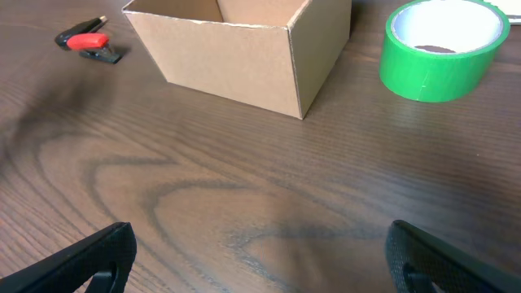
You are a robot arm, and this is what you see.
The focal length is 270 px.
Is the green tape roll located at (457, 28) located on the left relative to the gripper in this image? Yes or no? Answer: no
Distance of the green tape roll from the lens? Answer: 9.8 inches
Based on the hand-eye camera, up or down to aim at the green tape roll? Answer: up
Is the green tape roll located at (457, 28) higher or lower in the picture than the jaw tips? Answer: higher
